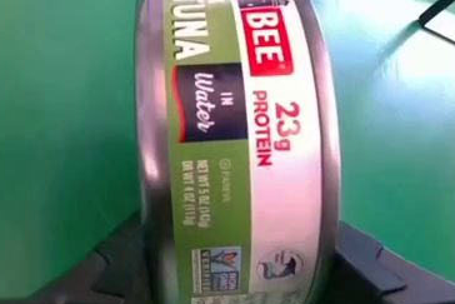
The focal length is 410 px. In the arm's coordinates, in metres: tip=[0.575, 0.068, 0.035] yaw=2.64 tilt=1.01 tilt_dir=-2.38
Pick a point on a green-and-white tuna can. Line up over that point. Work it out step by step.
Green-and-white tuna can: pixel (235, 133)
Spot straight below the gripper: (175, 255)
Offset right in the picture ≈ -0.025 m (measured in the arm's xy plane; from this camera angle, the point appears right of the landing spot)
Offset up in the picture ≈ -0.007 m (measured in the arm's xy plane; from this camera angle, the point appears above the landing spot)
Picture right, in the arm's axes = (cos(yaw), sin(yaw)) = (cos(2.64), sin(2.64)) = (-0.877, 0.481)
Picture up, in the arm's axes = (-sin(yaw), cos(yaw)) = (-0.481, -0.877)
Move = offset right × picture right + offset up × picture up = -0.025 × (-0.877, 0.481) + (-0.007) × (-0.481, -0.877) = (0.025, -0.006) m
Target = tip + move = (0.575, 0.068) + (0.025, -0.006) = (0.600, 0.062) m
Length of the move = √(0.025² + (-0.006)²) = 0.026 m
Lined up before moving (within 0.02 m)? 0.026 ≥ 0.02, so no
